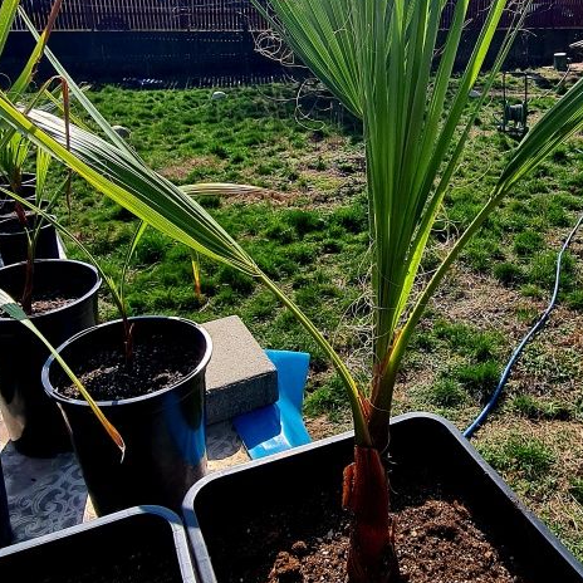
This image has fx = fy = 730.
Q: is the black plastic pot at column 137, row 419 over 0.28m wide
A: No.
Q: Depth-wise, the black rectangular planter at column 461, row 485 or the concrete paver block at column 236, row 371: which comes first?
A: The black rectangular planter.
